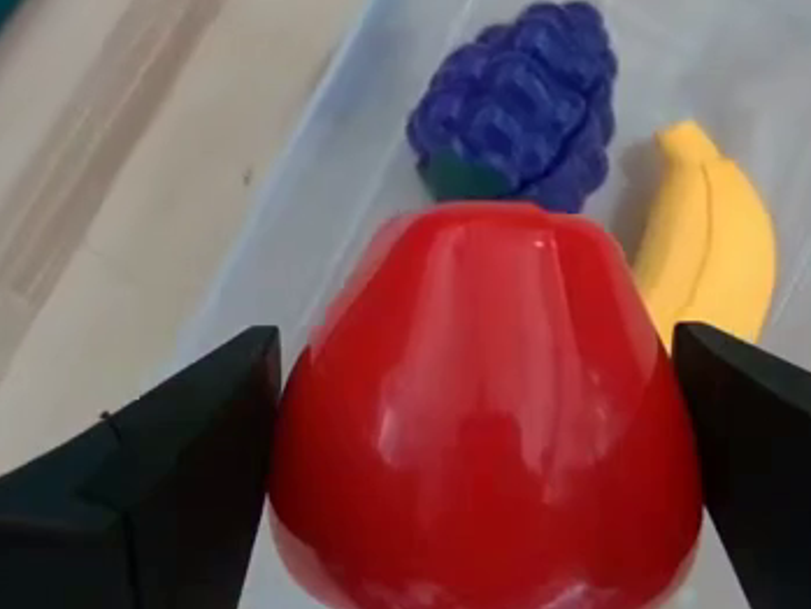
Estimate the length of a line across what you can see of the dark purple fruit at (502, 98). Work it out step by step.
Actual span ≈ 4.5 cm
Edges: (427, 91), (612, 110)
Span in the image = √((612 - 427)² + (110 - 91)²) = 186 px
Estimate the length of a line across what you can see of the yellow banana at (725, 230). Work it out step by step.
Actual span ≈ 3.0 cm
Edges: (642, 237), (772, 227)
Span in the image = √((772 - 642)² + (237 - 227)²) = 130 px
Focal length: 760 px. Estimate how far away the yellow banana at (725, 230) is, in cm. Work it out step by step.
Depth = focal length × actual span / span in the image = 760 × 3.0 / 130 = 17.5 cm
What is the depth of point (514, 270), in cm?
7.7
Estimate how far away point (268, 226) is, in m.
0.215
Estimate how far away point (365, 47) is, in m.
0.217
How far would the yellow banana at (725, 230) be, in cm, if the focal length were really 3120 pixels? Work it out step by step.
Depth = focal length × actual span / span in the image = 3120 × 3.0 / 130 = 72.0 cm
